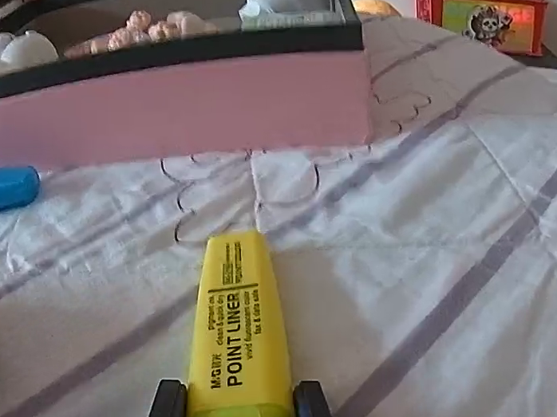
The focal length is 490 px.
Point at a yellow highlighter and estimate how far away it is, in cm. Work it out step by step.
Position in the image: (238, 381)
Endpoints: (187, 390), (292, 386)
Apparent span = √((292 − 187)² + (390 − 386)²) = 105 px
Real span ≈ 2.4 cm
Distance from the camera = focal length × real span / apparent span = 490 × 2.4 / 105 = 11.2 cm
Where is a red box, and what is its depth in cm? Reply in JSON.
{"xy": [504, 21], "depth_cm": 97.9}
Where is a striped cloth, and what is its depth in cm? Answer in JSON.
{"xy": [499, 305], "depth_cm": 13.8}
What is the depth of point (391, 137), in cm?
21.4
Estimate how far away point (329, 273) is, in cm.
16.0
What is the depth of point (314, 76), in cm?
19.8
